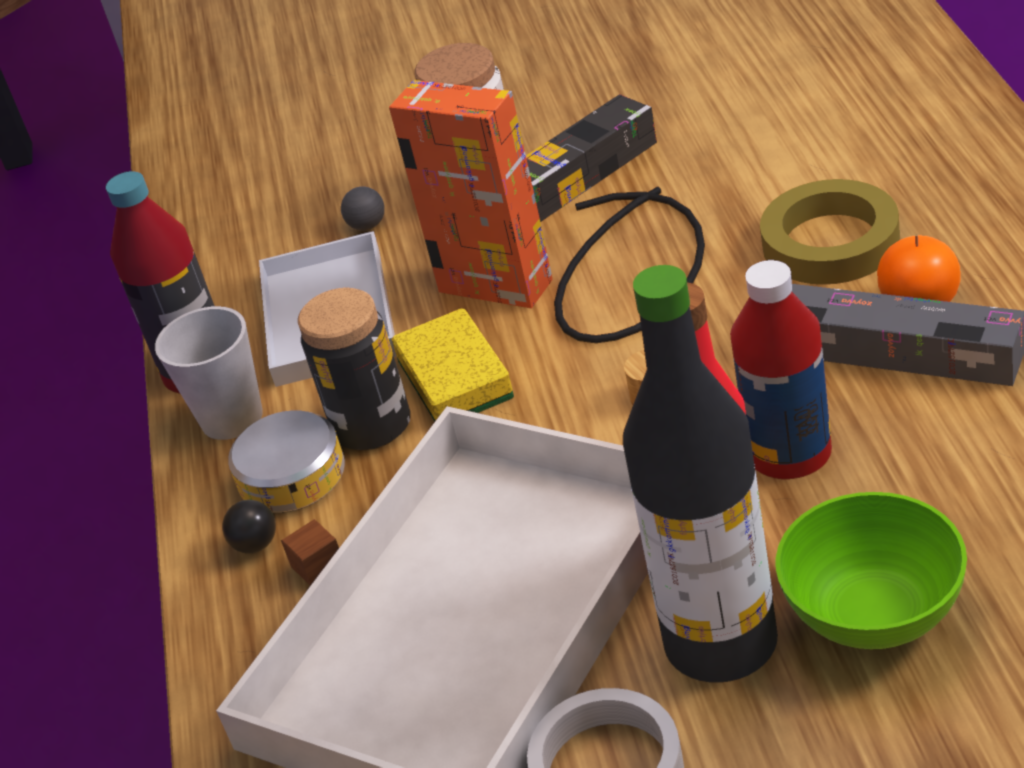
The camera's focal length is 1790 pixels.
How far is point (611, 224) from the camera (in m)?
1.558
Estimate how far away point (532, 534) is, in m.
1.291
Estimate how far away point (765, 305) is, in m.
1.209
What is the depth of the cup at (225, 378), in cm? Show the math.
Physical span ≈ 10.2 cm
Edges: (186, 313), (252, 423)
Span in pixels = √((252 - 186)² + (423 - 313)²) = 128 px
Depth = focal length · physical span / span in pixels = 1790 · 10.2 / 128 = 142.6 cm
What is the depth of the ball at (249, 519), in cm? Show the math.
Physical span ≈ 3.9 cm
Edges: (249, 500), (249, 553)
Span in pixels = 553 - 500 = 53 px
Depth = focal length · physical span / span in pixels = 1790 · 3.9 / 53 = 131.7 cm
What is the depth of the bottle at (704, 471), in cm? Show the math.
Physical span ≈ 7.4 cm
Edges: (630, 482), (753, 464)
Span in pixels = √((753 - 630)² + (482 - 464)²) = 124 px
Depth = focal length · physical span / span in pixels = 1790 · 7.4 / 124 = 106.8 cm
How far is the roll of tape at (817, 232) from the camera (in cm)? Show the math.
Physical span ≈ 11.0 cm
Edges: (761, 237), (899, 226)
Span in pixels = √((899 - 761)² + (237 - 226)²) = 138 px
Depth = focal length · physical span / span in pixels = 1790 · 11.0 / 138 = 142.7 cm
